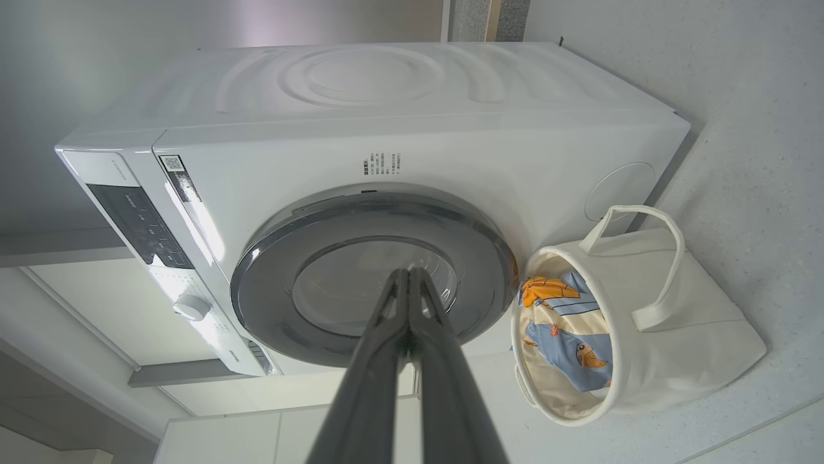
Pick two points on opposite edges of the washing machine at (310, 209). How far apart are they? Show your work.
Real size ≈ 81.7 cm
Edges: (106, 217), (646, 196)
Size in the image = sqrt((646 - 106)^2 + (217 - 196)^2) = 540 px
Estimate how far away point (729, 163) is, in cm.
41.0
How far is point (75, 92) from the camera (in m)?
1.044
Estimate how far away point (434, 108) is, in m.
0.446
